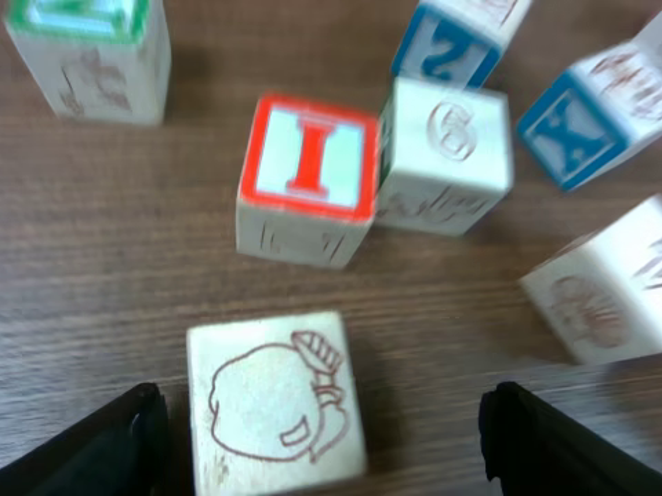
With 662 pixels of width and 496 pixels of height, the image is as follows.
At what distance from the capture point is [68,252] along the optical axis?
0.11 meters

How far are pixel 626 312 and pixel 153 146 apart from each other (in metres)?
0.13

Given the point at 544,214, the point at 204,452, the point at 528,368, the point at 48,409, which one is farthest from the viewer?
the point at 544,214

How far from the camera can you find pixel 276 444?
7.8cm

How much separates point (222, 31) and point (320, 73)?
0.118ft

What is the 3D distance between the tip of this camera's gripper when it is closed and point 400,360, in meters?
0.03

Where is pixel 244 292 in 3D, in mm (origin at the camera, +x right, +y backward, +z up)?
(-22, -117, -12)

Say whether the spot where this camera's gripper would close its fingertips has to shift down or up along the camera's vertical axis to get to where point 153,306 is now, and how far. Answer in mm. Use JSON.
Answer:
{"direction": "up", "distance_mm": 19}

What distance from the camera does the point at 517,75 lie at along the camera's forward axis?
168 mm

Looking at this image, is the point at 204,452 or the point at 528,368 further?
the point at 528,368

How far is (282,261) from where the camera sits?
122 mm

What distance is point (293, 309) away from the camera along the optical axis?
117mm

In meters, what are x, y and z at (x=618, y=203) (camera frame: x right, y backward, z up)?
(0.099, -0.152, 0.015)

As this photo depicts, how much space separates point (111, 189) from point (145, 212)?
1.2 centimetres

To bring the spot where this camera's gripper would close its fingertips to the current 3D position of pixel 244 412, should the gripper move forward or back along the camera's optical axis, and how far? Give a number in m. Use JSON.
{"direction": "back", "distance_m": 0.017}

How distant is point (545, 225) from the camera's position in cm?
14.3

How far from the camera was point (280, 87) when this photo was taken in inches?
5.71

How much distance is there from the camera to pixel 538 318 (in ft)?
0.42

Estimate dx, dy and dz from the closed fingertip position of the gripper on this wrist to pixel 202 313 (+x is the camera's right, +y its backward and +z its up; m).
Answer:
(-0.032, -0.018, 0.017)

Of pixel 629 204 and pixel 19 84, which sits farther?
pixel 629 204

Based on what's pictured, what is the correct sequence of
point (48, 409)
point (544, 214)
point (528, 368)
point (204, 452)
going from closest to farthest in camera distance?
point (204, 452) < point (48, 409) < point (528, 368) < point (544, 214)

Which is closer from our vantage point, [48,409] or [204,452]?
[204,452]

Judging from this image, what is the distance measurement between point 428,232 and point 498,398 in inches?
2.01

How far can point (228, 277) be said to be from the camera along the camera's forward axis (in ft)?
0.39

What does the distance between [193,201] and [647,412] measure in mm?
140

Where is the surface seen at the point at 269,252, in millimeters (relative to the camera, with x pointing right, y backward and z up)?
(-16, -118, -1)

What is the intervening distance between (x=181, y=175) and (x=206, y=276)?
31 millimetres
